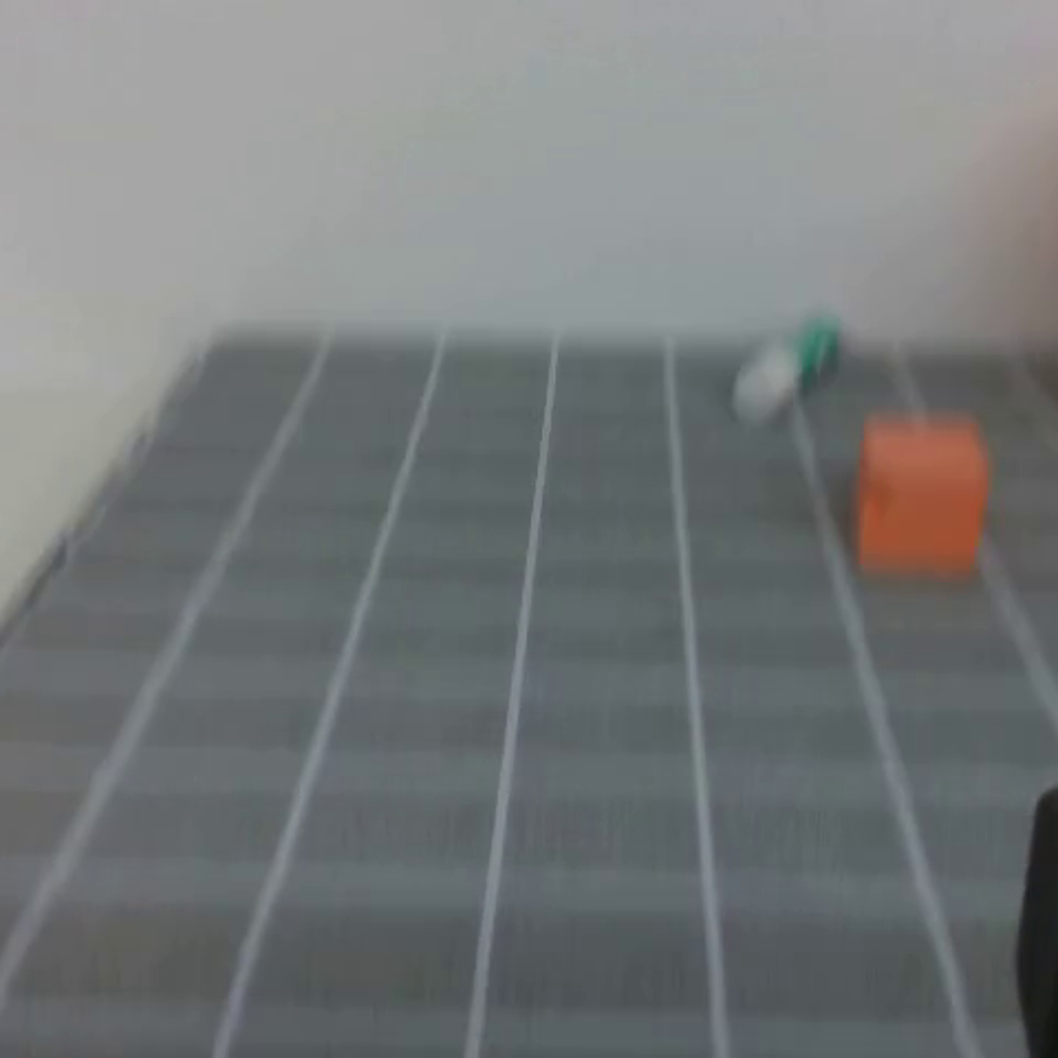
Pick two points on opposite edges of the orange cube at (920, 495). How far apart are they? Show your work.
True size ≈ 4.1 cm
Edge pixels: (856, 494), (986, 498)
Size in pixels = sqrt((986 - 856)^2 + (498 - 494)^2) = 130 px
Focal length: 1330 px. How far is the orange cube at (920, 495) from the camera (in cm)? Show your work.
Depth = focal length * true size / size in pixels = 1330 * 4.1 / 130 = 41.9 cm
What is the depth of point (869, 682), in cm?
39.0
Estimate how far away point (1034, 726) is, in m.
0.37
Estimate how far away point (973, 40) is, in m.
0.55
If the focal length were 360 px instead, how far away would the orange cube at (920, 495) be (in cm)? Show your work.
Depth = focal length * true size / size in pixels = 360 * 4.1 / 130 = 11.4 cm
